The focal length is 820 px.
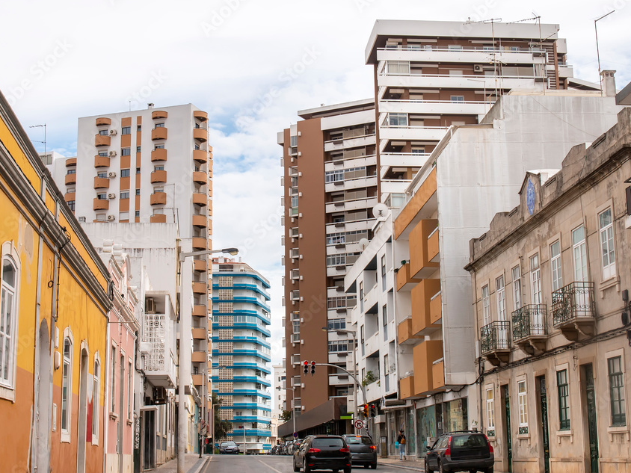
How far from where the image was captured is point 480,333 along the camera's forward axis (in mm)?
32227

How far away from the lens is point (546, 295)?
2593cm

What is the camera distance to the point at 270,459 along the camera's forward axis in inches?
2176

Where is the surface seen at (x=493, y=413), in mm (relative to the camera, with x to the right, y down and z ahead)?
(6829, 6785, 31417)

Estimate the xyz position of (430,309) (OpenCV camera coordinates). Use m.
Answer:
(5.30, 3.38, 37.89)

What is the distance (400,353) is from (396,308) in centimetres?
252

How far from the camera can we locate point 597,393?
22.1m

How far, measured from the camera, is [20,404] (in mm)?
12121

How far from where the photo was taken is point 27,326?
1278 centimetres

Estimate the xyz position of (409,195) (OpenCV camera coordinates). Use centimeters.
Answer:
(535, -235, 4688)

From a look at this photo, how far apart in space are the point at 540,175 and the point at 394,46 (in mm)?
47910

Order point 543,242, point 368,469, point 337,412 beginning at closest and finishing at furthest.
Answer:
point 543,242 → point 368,469 → point 337,412

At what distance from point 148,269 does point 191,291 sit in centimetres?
1607

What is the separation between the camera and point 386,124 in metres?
70.1

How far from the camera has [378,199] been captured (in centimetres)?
7948

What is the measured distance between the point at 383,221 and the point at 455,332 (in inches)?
713

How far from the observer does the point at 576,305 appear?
22822 millimetres

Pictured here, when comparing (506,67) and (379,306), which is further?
(506,67)

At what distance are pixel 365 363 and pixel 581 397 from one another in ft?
115

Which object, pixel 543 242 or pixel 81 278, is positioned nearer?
pixel 81 278

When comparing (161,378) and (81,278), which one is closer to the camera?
(81,278)

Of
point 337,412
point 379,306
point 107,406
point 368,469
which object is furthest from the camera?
point 337,412

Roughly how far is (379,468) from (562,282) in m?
15.4
